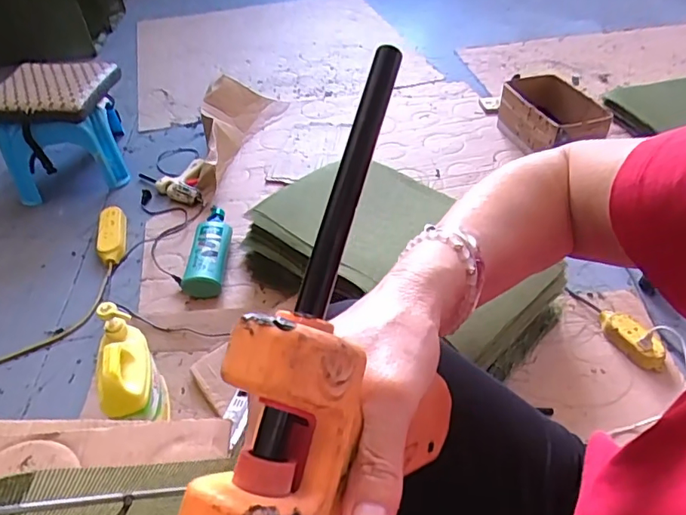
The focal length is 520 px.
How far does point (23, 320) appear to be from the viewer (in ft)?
3.66

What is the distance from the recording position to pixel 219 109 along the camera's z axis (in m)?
1.52

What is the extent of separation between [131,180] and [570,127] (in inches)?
46.67

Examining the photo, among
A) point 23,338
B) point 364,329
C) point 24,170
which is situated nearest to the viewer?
point 364,329

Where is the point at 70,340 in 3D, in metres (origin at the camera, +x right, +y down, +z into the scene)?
(-0.554, 0.168, 1.051)

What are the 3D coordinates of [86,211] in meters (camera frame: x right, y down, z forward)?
(-0.705, -0.128, 1.421)

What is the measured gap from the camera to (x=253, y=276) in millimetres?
1139

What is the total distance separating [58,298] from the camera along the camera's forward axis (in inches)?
45.09

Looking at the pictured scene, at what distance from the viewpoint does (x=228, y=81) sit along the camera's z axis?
1.55 m

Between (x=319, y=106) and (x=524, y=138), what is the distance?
66.7 centimetres

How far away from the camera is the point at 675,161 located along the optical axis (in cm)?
27.7

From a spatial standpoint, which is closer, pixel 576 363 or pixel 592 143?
pixel 592 143

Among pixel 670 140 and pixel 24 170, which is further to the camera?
pixel 24 170

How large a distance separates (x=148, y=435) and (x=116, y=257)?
31.45 inches

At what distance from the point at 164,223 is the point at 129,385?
2.129ft

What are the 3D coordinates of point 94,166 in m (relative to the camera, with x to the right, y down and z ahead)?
(-0.663, -0.243, 1.380)

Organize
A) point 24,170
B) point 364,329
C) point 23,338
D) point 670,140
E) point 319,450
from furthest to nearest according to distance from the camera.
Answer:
point 24,170 → point 23,338 → point 670,140 → point 364,329 → point 319,450

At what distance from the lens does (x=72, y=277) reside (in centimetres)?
118.3

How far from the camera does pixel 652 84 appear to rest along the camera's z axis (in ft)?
5.46

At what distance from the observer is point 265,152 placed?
5.014 feet

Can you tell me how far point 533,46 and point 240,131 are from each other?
1192 millimetres

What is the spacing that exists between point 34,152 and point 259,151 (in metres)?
0.58
